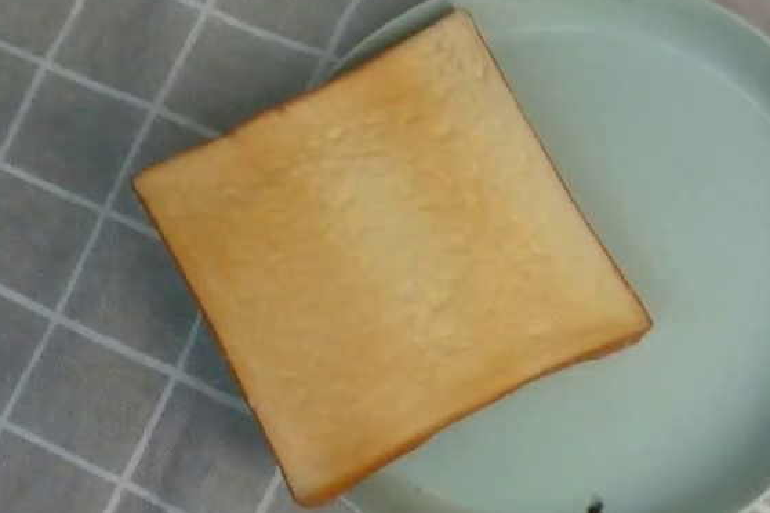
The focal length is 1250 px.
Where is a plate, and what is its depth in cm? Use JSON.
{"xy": [678, 115], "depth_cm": 38.9}
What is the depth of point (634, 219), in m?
0.387
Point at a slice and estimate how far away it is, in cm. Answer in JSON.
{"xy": [402, 273], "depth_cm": 36.6}
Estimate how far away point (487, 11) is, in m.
0.403
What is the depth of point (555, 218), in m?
0.361
